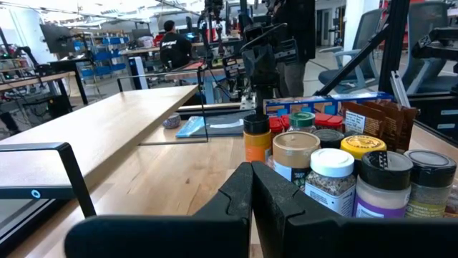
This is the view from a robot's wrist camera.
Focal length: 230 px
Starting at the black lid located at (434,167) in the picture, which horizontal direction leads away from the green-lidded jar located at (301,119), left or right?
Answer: Right
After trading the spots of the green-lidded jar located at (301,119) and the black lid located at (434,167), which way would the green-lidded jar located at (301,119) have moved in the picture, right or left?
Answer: Right
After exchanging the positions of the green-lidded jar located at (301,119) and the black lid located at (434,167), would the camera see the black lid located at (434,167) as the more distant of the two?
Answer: Yes
